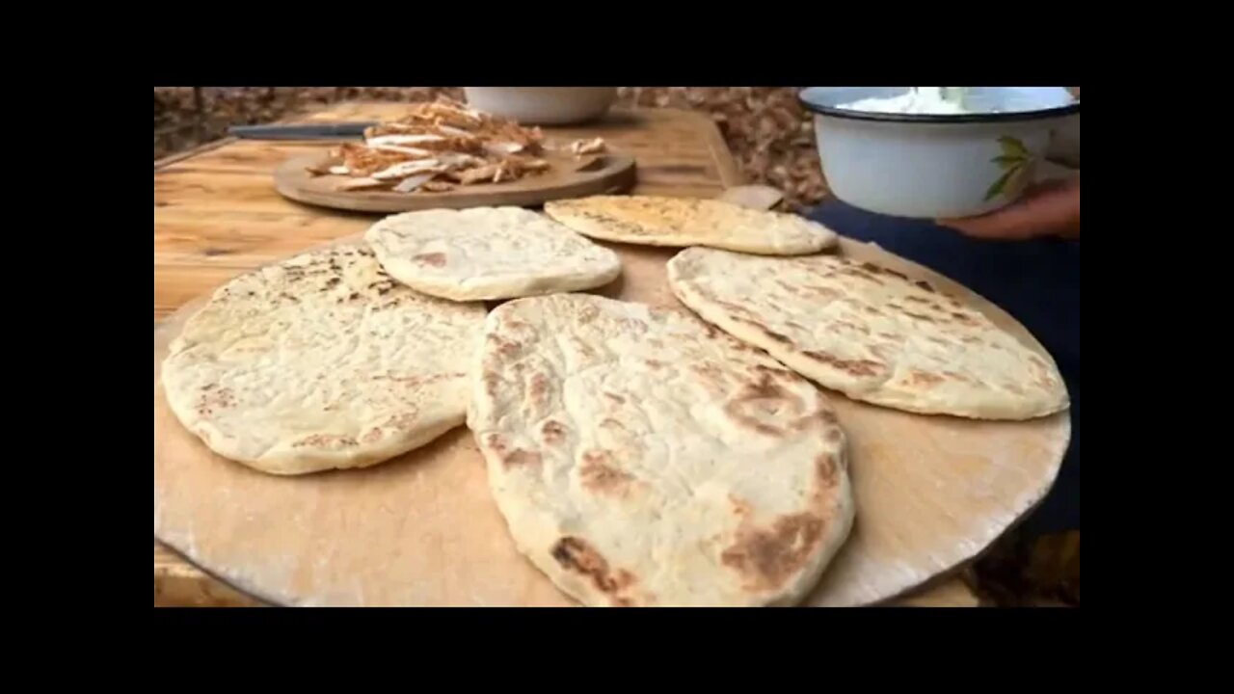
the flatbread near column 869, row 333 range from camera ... 85.0 cm
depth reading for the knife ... 138.5 cm
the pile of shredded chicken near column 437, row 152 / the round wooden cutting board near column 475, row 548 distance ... 58.2 cm
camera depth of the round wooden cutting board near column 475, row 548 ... 68.5 cm
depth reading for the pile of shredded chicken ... 119.3 cm
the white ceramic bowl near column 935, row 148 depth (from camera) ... 86.8 cm
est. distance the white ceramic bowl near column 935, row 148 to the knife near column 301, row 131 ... 74.0 cm
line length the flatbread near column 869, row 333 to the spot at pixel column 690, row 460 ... 18.7 cm
